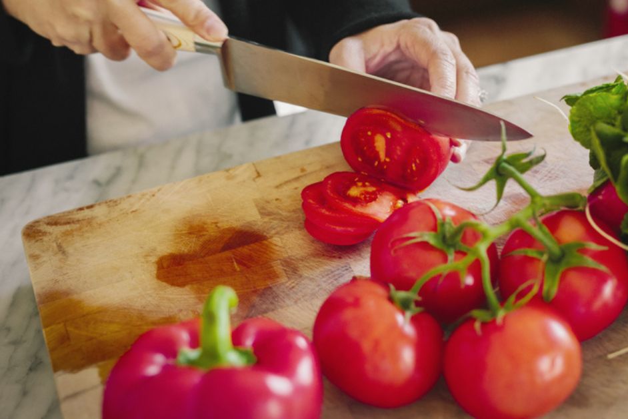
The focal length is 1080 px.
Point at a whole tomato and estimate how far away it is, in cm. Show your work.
Position in the image: (376, 345)
Edge pixels: (323, 303), (431, 387)
Span in pixels = √((431 − 323)² + (387 − 303)²) = 137 px
Real span ≈ 6.9 cm
Distance = focal length × real span ÷ span in pixels = 1080 × 6.9 ÷ 137 = 54.4 cm
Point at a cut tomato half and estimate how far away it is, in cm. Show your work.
Position in the image: (393, 149)
Edge pixels: (341, 131), (445, 167)
Span in pixels = √((445 − 341)² + (167 − 131)²) = 110 px
Real span ≈ 7.1 cm
Distance = focal length × real span ÷ span in pixels = 1080 × 7.1 ÷ 110 = 69.7 cm
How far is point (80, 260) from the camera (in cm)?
66.8
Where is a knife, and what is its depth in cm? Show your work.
Position in the image: (332, 84)
Edge pixels: (140, 7), (531, 135)
Span in pixels = √((531 − 140)² + (135 − 7)²) = 411 px
Real span ≈ 26.5 cm
Distance = focal length × real span ÷ span in pixels = 1080 × 26.5 ÷ 411 = 69.6 cm
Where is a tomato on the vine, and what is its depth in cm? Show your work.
Position in the image: (575, 283)
Edge pixels: (512, 234), (624, 306)
Span in pixels = √((624 − 512)² + (306 − 234)²) = 133 px
Real span ≈ 7.1 cm
Distance = focal length × real span ÷ span in pixels = 1080 × 7.1 ÷ 133 = 57.7 cm
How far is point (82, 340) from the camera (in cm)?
61.7
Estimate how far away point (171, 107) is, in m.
0.866
